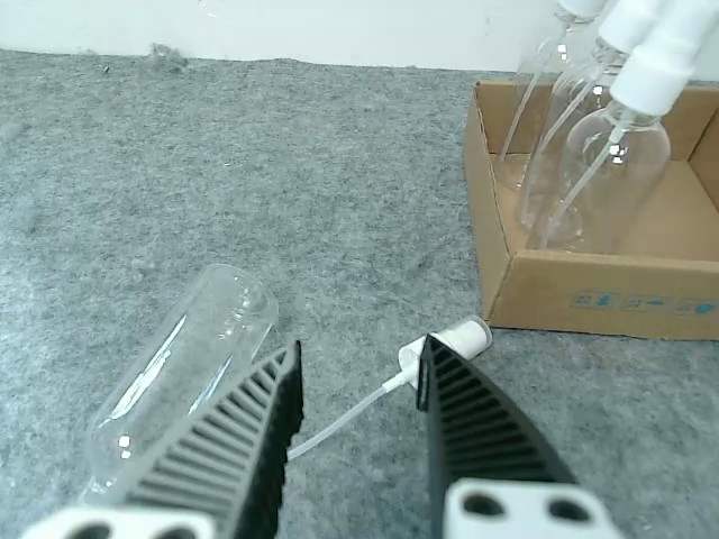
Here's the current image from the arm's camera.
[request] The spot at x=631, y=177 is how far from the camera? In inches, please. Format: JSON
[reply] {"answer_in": 8.6}
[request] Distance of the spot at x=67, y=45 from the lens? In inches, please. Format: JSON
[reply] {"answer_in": 18.3}
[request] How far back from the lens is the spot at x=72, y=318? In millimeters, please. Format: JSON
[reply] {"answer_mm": 271}
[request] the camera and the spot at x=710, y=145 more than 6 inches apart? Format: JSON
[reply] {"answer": true}
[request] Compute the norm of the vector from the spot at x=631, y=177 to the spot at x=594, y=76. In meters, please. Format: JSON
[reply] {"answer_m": 0.055}
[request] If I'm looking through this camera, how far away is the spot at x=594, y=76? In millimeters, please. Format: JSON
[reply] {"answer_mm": 237}
